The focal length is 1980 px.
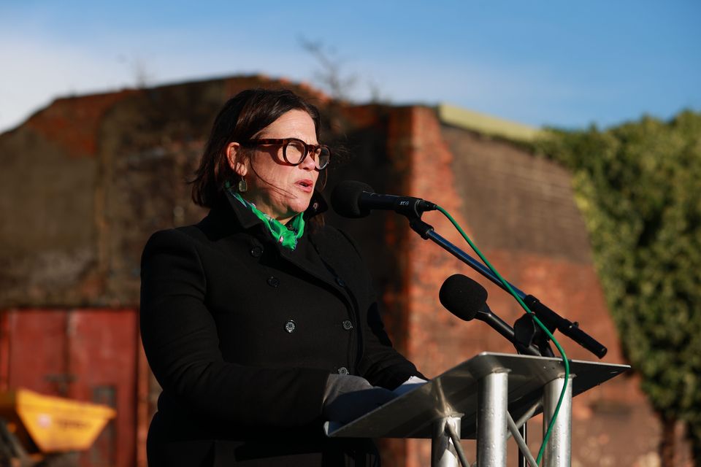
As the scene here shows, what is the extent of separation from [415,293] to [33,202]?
7.93m

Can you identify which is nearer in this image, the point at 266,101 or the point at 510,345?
the point at 266,101

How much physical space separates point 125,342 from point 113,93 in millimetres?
3508

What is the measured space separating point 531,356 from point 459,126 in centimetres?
1961

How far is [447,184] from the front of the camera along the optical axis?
23875mm

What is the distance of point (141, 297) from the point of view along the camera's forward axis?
20.2 feet

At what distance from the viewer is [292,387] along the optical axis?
217 inches

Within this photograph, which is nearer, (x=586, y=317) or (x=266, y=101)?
(x=266, y=101)

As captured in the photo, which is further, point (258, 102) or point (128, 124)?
point (128, 124)

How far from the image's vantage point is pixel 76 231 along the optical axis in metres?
27.6

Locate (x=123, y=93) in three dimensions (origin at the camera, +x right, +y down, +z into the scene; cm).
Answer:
(-313, -194, 2733)

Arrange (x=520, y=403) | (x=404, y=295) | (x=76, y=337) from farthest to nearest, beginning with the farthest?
(x=76, y=337) > (x=404, y=295) > (x=520, y=403)

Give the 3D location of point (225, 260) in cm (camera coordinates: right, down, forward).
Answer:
(-39, 8, 618)

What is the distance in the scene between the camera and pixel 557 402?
546cm

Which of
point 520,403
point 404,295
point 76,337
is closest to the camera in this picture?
point 520,403

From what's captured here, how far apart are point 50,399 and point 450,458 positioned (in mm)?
18446

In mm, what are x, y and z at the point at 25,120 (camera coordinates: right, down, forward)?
(-4718, -1640, 28844)

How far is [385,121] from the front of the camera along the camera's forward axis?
23.6 m

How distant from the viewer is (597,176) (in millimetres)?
28078

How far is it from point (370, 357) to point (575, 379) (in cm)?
123

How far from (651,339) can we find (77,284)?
8021 millimetres

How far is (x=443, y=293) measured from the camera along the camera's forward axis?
6.02 m

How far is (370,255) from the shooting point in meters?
23.3
